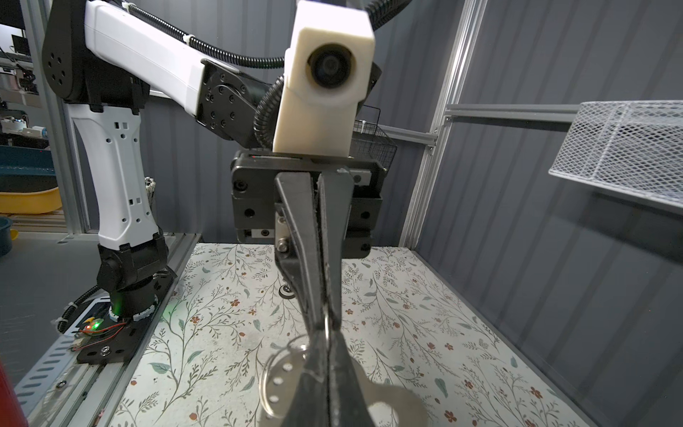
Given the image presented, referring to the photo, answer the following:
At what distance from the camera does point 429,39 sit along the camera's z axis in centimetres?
71.2

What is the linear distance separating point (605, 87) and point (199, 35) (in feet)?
2.81

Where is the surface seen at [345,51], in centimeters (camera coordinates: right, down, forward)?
(0.7, -6.6, 10.8)

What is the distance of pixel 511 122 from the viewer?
0.59 m

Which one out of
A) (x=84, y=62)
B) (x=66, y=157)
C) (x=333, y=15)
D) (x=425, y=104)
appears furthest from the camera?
(x=425, y=104)

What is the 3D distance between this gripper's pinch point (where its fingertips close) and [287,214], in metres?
0.06

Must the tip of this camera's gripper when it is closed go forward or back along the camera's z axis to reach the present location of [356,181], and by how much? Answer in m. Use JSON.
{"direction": "forward", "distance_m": 0.073}

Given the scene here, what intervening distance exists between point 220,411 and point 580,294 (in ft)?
2.10

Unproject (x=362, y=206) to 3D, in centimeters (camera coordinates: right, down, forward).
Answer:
(2.4, -0.1, 16.9)

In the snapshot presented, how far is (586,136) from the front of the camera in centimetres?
36.0

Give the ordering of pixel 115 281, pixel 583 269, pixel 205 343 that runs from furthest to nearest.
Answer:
pixel 583 269 → pixel 205 343 → pixel 115 281

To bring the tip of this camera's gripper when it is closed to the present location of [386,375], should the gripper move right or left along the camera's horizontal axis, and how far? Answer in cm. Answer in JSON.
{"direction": "right", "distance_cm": 10.1}

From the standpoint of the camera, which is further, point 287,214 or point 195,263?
point 195,263

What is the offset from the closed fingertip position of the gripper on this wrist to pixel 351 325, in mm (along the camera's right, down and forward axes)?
(49, 182, 413)

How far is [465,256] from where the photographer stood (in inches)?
27.52

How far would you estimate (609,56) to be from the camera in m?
0.43

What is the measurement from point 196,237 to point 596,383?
946mm

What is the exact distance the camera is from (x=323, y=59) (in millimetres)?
110

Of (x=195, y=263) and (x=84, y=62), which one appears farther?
(x=195, y=263)

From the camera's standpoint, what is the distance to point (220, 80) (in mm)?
233

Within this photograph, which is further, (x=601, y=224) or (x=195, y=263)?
(x=195, y=263)

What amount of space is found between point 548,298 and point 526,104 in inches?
15.64

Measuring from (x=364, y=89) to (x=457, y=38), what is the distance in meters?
0.82

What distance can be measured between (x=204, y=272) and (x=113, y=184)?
0.960ft

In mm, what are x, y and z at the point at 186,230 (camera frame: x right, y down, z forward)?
(-437, 64, 739)

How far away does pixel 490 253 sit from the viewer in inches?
24.66

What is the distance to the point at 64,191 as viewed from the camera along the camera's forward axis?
0.61 meters
